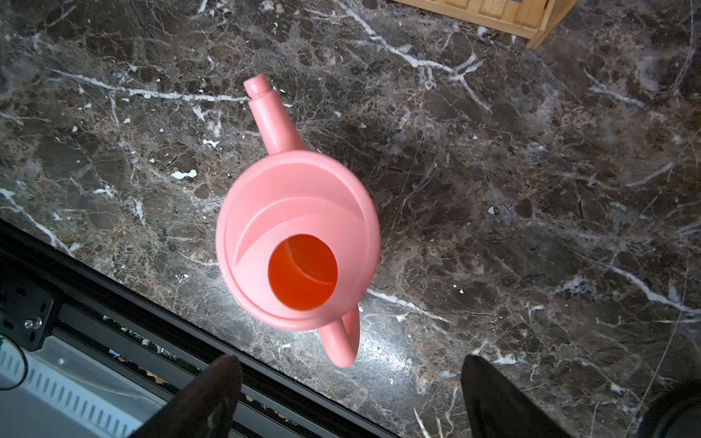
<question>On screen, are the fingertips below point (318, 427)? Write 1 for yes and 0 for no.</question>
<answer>0</answer>
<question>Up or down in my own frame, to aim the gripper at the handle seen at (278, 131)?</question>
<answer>up</answer>
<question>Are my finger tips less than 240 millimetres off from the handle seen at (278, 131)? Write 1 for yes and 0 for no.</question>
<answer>1</answer>
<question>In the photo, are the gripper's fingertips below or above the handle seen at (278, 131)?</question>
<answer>below</answer>
